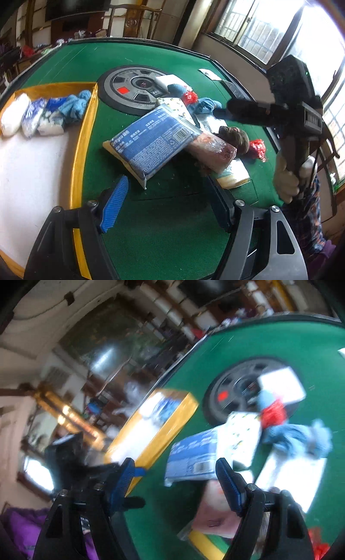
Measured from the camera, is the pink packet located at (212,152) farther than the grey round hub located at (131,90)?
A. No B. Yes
A.
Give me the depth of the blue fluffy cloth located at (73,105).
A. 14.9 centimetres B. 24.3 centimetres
A.
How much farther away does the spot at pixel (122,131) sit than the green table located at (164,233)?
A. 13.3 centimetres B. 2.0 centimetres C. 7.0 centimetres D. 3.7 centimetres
D.
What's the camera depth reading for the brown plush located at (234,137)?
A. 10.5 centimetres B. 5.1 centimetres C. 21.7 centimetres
C.
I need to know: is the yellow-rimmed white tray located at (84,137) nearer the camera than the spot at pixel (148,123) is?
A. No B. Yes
B.
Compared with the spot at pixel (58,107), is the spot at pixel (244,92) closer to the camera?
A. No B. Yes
A.
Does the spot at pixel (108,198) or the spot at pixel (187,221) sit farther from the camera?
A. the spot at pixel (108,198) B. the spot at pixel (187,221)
B.
